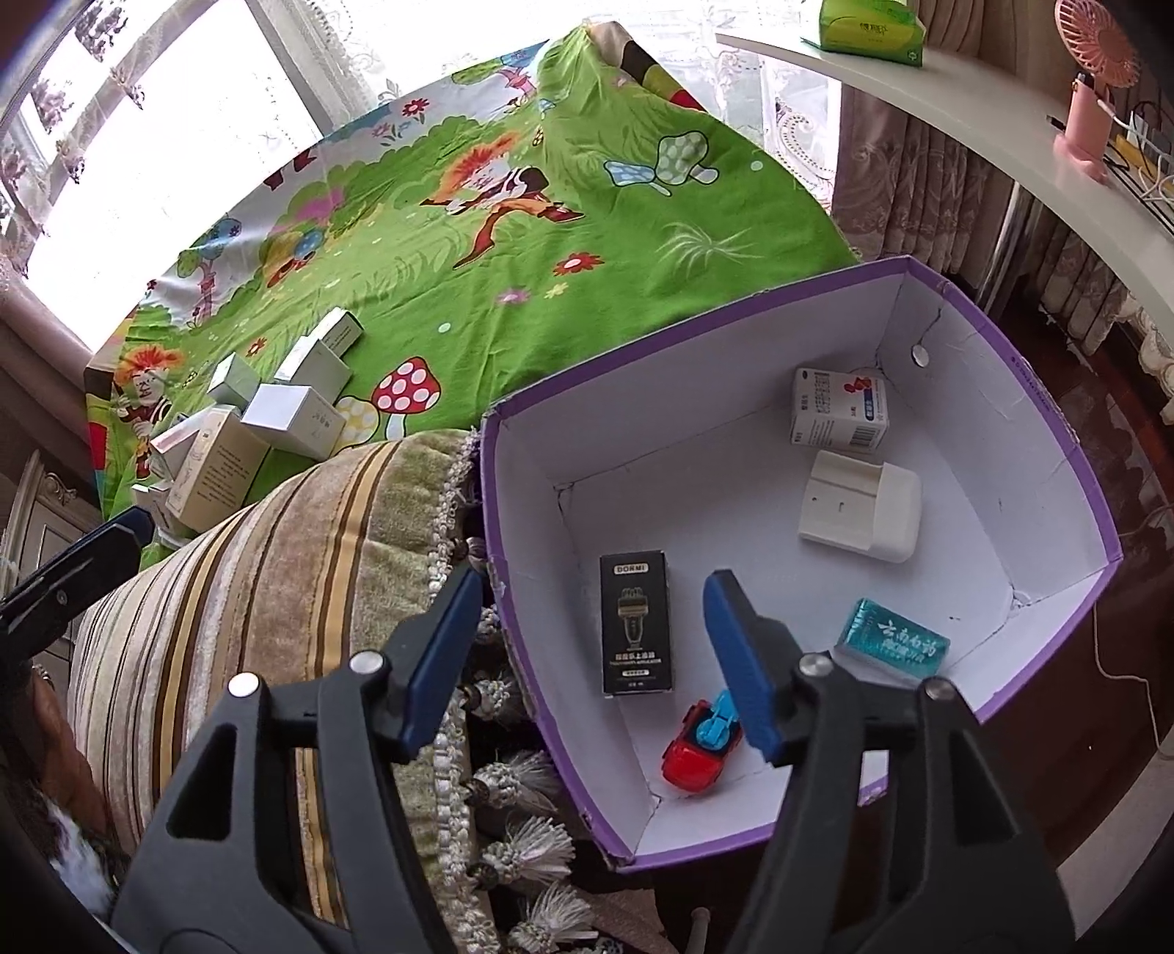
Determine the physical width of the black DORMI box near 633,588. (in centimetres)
Roughly 3.7 centimetres.
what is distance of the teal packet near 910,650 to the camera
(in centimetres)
About 19.6 centimetres from the camera.
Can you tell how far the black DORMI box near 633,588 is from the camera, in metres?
It's roughly 0.250 metres from the lens.
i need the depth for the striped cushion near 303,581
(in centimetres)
Approximately 14.1 centimetres.
